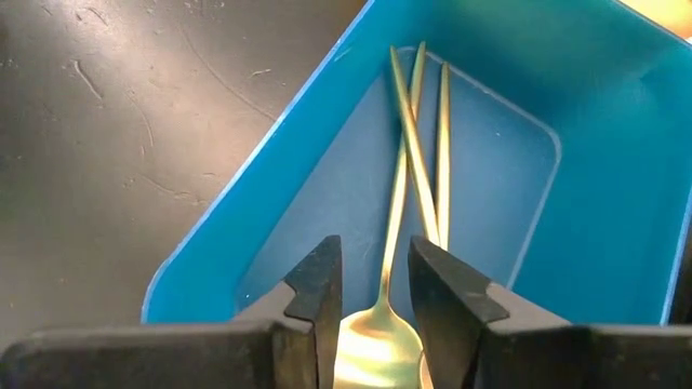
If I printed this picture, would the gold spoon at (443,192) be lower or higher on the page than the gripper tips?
higher
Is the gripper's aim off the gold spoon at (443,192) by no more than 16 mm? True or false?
false
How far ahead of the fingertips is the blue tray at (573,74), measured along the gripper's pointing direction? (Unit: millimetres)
85 mm
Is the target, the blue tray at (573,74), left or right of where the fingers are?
right
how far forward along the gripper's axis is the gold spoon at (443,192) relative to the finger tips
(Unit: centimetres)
6.4 cm
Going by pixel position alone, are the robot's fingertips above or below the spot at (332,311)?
above
